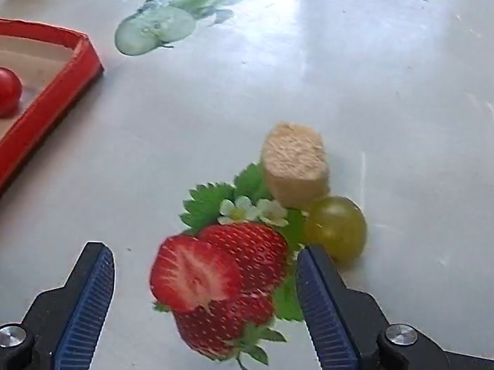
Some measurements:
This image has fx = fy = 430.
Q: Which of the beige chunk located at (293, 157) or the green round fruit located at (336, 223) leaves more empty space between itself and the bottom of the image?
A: the beige chunk
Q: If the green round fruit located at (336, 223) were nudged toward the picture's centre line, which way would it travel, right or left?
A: left
